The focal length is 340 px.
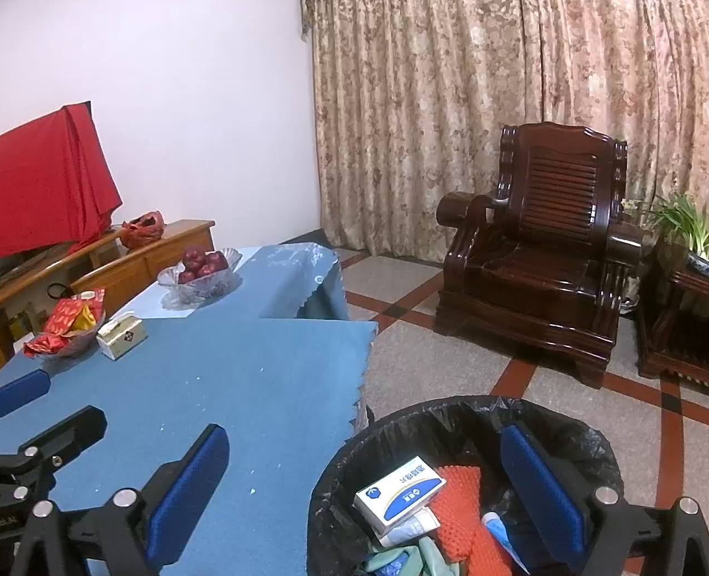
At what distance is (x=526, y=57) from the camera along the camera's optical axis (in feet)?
4.57

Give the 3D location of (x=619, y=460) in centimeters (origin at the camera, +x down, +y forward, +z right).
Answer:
(51.6, 71.8, 84.1)

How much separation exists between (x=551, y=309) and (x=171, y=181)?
83.11 inches

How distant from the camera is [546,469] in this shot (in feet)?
0.25

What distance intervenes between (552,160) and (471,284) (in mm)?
875

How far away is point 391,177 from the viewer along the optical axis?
7.677 feet

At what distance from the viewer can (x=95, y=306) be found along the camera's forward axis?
0.76 metres

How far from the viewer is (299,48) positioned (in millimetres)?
2262

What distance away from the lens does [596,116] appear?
1298 millimetres

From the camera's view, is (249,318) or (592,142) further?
(592,142)

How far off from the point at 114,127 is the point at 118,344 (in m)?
1.52

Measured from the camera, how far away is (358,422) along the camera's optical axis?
1.559ft

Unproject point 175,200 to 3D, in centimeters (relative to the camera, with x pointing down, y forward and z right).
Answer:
(-57.1, 185.4, -110.2)

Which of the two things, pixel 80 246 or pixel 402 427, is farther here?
pixel 80 246

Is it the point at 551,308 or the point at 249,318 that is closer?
the point at 249,318

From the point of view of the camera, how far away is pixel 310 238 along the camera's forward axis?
2.81 meters

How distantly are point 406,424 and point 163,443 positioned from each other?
1.205 feet

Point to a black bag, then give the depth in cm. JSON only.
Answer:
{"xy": [591, 444], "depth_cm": 28.8}
